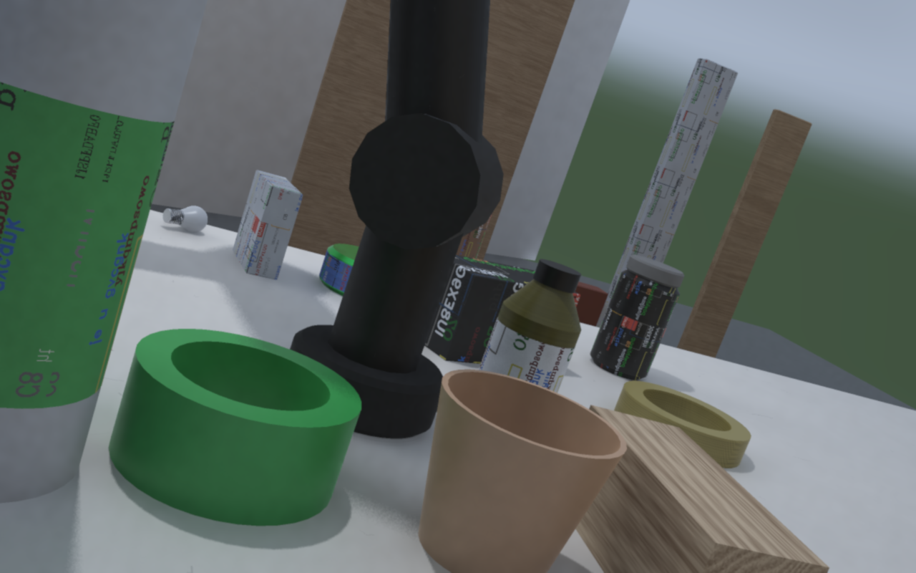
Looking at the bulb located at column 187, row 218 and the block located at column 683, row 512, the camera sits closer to the block.
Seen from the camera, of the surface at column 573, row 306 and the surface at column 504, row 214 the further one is the surface at column 504, row 214.
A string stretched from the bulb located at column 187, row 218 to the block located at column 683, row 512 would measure 59 cm.
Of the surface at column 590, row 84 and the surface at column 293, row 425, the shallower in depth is the surface at column 293, row 425.
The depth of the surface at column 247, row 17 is 374 cm.
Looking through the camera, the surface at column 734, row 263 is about 388 cm away.
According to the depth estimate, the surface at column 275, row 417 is 39 cm from the camera.
